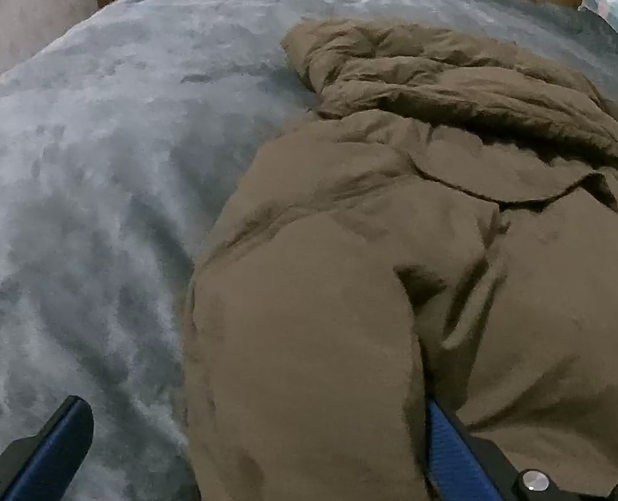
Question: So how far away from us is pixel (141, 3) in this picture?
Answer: 0.610 m

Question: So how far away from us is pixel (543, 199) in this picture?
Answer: 0.188 m

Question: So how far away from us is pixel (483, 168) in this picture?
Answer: 0.214 m

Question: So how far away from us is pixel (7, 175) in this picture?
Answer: 0.232 m

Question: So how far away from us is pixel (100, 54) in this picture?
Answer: 0.418 m

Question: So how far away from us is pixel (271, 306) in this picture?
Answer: 0.126 m

